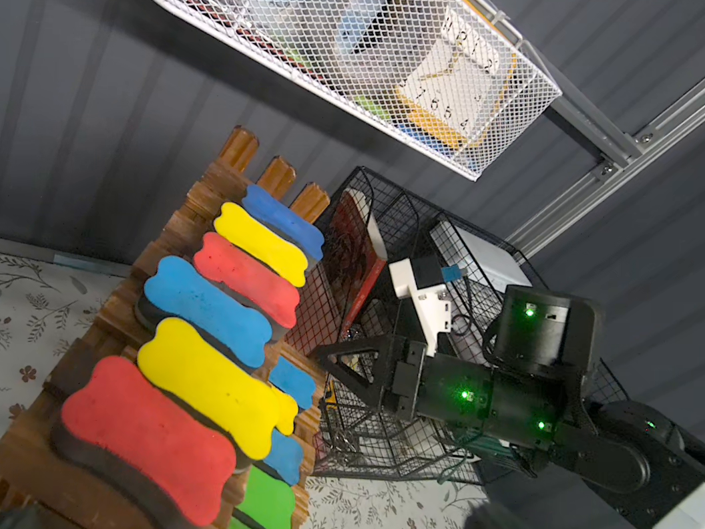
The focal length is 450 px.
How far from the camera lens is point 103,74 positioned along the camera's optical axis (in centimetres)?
40.1

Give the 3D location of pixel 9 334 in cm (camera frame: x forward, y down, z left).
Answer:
(39.5, 6.8, 35.3)

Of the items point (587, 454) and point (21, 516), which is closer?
point (21, 516)

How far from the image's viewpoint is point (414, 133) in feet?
1.47

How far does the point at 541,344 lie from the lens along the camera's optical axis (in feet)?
1.28

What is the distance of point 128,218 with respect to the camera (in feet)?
1.76

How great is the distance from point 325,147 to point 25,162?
14.00 inches

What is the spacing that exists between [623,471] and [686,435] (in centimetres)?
4.9

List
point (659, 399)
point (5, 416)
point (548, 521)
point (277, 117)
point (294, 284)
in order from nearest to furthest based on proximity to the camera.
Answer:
point (294, 284) < point (5, 416) < point (277, 117) < point (659, 399) < point (548, 521)

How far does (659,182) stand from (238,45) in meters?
0.72

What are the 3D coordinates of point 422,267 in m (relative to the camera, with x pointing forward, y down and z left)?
(0.439, 0.003, -0.058)

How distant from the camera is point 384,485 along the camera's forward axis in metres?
0.65

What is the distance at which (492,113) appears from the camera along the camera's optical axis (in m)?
0.47

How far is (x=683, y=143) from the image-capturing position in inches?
31.41

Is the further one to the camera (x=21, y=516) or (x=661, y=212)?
(x=661, y=212)

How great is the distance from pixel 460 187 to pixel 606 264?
0.880 feet

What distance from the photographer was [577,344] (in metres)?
0.39

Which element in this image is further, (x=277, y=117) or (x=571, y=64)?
(x=571, y=64)

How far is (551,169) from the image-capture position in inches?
31.46

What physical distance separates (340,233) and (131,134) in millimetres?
304

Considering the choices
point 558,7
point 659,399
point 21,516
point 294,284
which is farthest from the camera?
point 659,399

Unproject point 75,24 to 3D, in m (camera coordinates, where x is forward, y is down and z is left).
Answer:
(0.361, -0.203, 0.248)

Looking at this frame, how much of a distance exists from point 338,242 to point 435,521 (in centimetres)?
39.4
